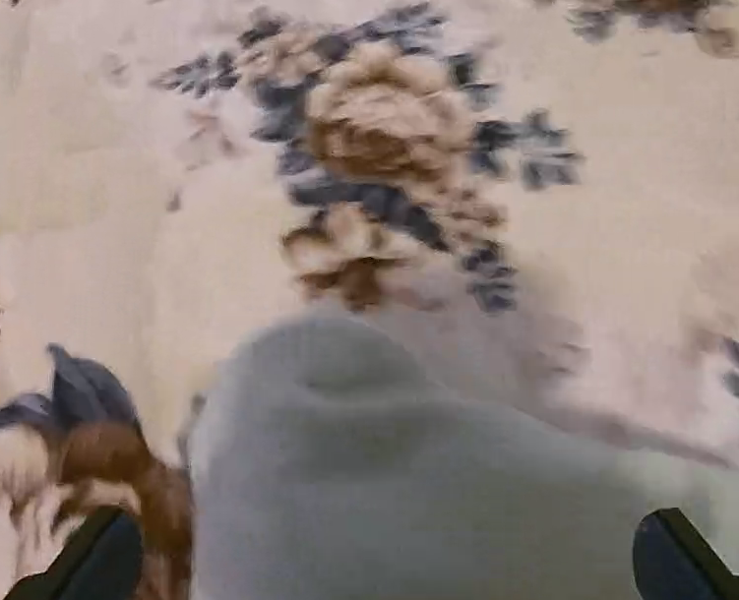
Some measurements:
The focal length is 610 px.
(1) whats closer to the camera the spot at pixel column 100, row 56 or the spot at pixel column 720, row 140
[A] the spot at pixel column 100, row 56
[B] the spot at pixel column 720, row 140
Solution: A
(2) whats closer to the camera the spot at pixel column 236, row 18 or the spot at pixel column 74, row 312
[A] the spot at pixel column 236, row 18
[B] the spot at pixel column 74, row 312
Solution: B
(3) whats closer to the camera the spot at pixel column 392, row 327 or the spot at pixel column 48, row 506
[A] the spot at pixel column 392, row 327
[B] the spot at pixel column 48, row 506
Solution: B
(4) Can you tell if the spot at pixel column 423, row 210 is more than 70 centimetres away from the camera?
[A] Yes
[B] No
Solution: B
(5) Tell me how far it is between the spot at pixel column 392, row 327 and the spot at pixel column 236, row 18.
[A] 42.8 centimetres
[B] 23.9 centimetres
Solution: B
